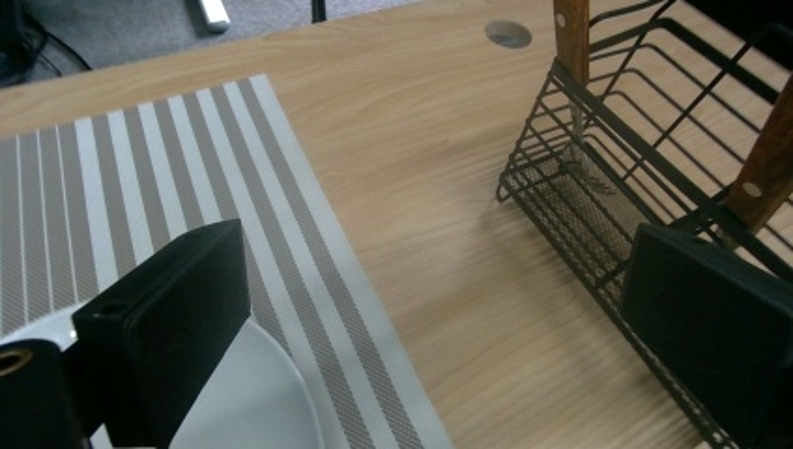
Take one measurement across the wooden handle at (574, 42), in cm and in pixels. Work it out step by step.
True size ≈ 1.4 cm
Edge pixels: (556, 42), (588, 42)
Apparent size = 588 - 556 = 32 px
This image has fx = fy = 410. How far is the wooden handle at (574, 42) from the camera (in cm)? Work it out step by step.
Distance from the camera = focal length * true size / apparent size = 410 * 1.4 / 32 = 17.9 cm
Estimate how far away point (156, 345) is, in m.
0.06
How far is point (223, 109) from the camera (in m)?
0.33
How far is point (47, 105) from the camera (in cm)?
31.8
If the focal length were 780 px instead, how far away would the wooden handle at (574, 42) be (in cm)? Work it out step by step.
Distance from the camera = focal length * true size / apparent size = 780 * 1.4 / 32 = 34.1 cm
